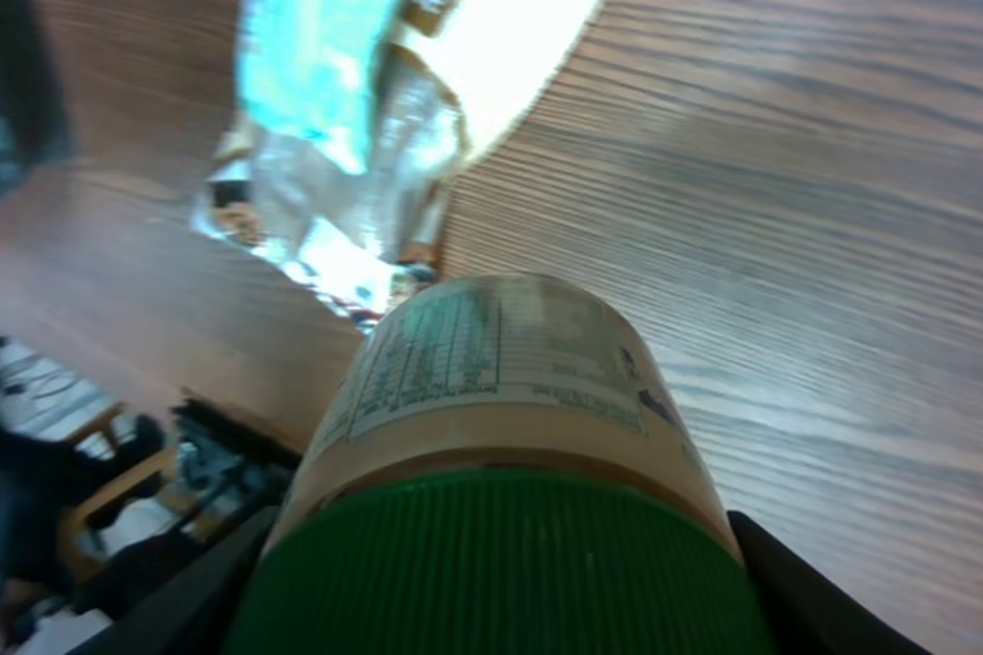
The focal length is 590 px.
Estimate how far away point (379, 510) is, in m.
0.061
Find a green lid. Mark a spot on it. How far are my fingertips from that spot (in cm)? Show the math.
Where the fingertips would meet: at (519, 541), depth ≈ 9.5 cm
Green lid: at (486, 561), depth ≈ 5.4 cm
Forward = object depth − fingertip depth = 5.4 − 9.5 = -4.1 cm
Right of the fingertips ≈ -0.3 cm
Down from the fingertips ≈ -1.3 cm
Distance = √(forward² + right² + down²) = √((-4.1)² + (-0.3)² + (-1.3)²) = 4.3 cm
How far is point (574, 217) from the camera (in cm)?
26.7
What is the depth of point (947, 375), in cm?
22.2
